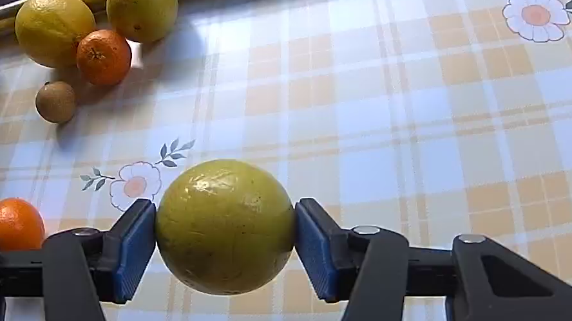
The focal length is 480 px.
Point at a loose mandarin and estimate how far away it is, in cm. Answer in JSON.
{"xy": [13, 224], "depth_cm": 22.8}
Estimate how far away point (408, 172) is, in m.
0.202
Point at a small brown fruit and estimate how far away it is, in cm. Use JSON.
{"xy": [57, 103], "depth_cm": 28.7}
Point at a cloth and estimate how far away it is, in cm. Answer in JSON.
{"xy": [483, 150], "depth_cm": 19.3}
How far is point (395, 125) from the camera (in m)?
0.217
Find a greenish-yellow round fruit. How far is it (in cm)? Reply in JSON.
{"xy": [224, 228], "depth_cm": 12.5}
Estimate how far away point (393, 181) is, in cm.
20.2
